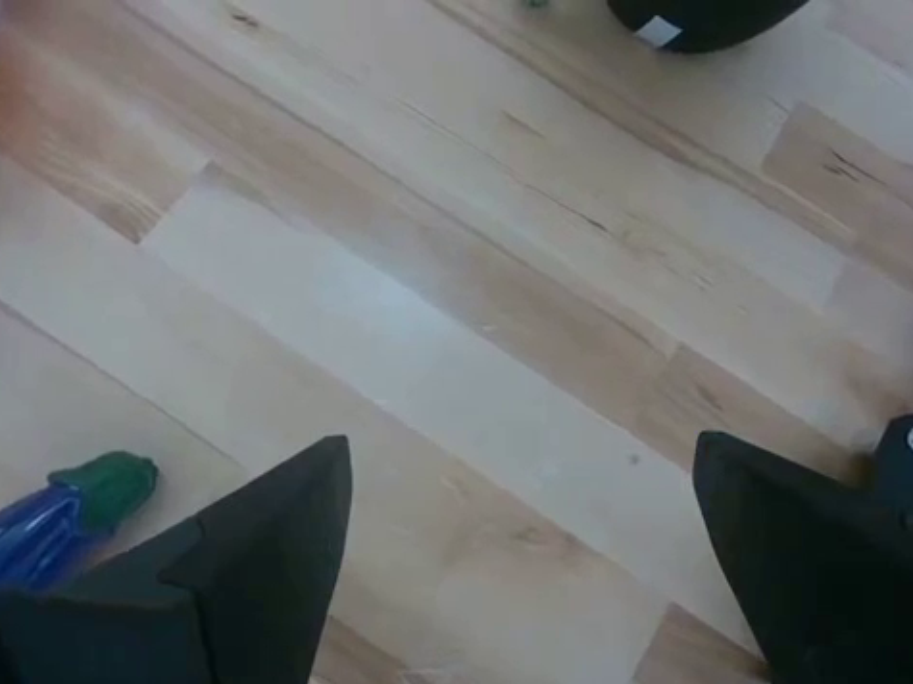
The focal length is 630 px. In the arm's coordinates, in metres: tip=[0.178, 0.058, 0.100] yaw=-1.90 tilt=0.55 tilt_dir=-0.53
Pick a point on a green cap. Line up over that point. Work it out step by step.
Green cap: at (114, 479)
Going straight down, the gripper lands at: (453, 461)
Offset right in the picture ≈ -0.110 m
Offset up in the picture ≈ -0.006 m
Picture right, in the arm's axes = (cos(yaw), sin(yaw)) = (cos(-1.90), sin(-1.90)) = (-0.323, -0.946)
Picture up, in the arm's axes = (-sin(yaw), cos(yaw)) = (0.946, -0.323)
Move = offset right · picture right + offset up · picture up = -0.110 · (-0.323, -0.946) + (-0.006) · (0.946, -0.323) = (0.030, 0.106) m
Target = tip + move = (0.178, 0.058) + (0.030, 0.106) = (0.208, 0.164) m
Distance to move = √(0.030² + 0.106²) = 0.110 m
Already lined up (within 0.02 m)? 0.110 ≥ 0.02, so no
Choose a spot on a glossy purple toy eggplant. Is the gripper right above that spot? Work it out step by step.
Glossy purple toy eggplant: at (29, 546)
Going straight down, the gripper lands at: (453, 461)
Offset right in the picture ≈ -0.129 m
Offset up in the picture ≈ -0.025 m
Picture right, in the arm's axes = (cos(yaw), sin(yaw)) = (cos(-1.90), sin(-1.90)) = (-0.323, -0.946)
Picture up, in the arm's axes = (-sin(yaw), cos(yaw)) = (0.946, -0.323)
Move = offset right · picture right + offset up · picture up = -0.129 · (-0.323, -0.946) + (-0.025) · (0.946, -0.323) = (0.018, 0.130) m
Target = tip + move = (0.178, 0.058) + (0.018, 0.130) = (0.196, 0.188) m
Distance to move = √(0.018² + 0.130²) = 0.131 m
Lined up (within 0.02 m)? 0.131 ≥ 0.02, so no
